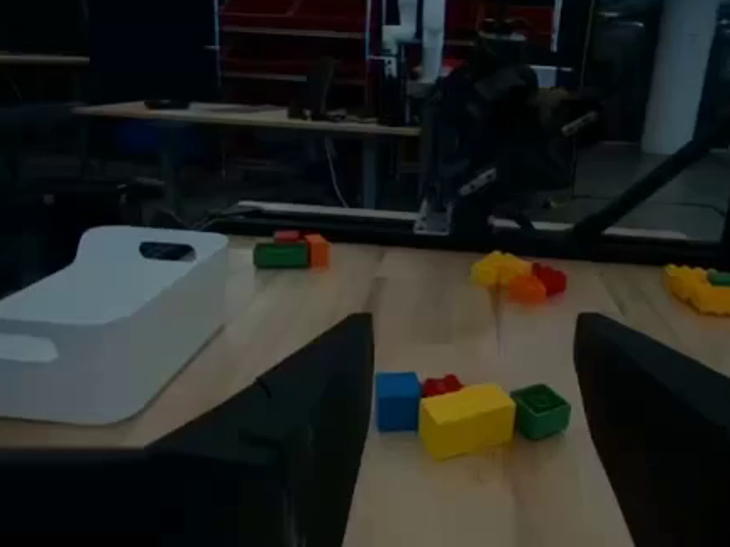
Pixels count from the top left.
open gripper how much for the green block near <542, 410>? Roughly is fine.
My estimate is 4cm.
